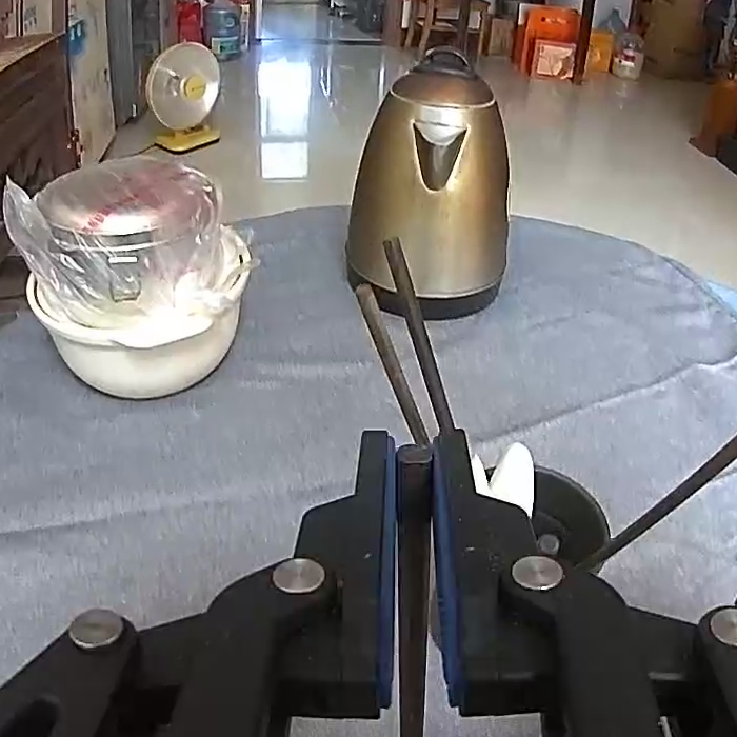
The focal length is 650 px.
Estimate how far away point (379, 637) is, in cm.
7.2
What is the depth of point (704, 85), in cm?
433.1
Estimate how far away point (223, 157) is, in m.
2.442
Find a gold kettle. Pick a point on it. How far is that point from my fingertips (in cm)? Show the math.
Where the fingertips would meet: at (400, 449), depth ≈ 13.1 cm
Gold kettle: at (435, 156), depth ≈ 51.9 cm
Ahead = object depth - fingertip depth = 51.9 - 13.1 = 38.8 cm
Right of the fingertips ≈ 2.8 cm
Down from the fingertips ≈ -13.6 cm
Distance = √(ahead² + right² + down²) = √(38.8² + 2.8² + (-13.6)²) = 41.2 cm
